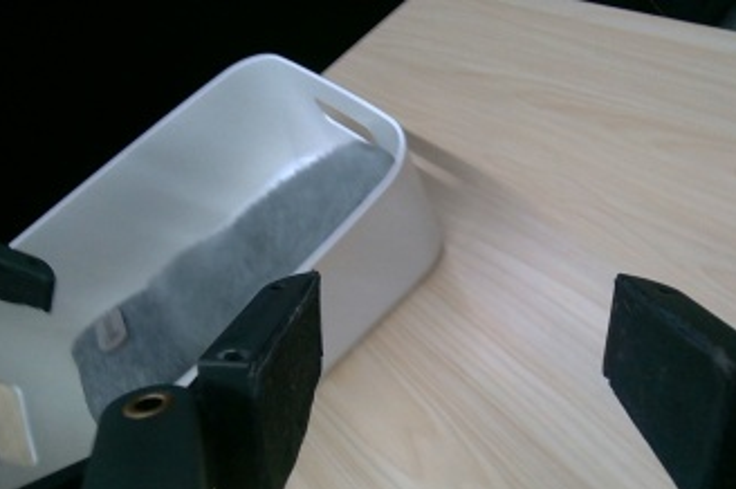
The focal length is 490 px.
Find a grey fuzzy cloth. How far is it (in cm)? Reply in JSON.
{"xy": [142, 346], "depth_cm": 27.2}
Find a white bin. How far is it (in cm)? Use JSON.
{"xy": [270, 115], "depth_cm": 38.2}
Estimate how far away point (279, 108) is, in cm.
37.9
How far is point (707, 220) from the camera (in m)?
0.278
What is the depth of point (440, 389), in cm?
27.7
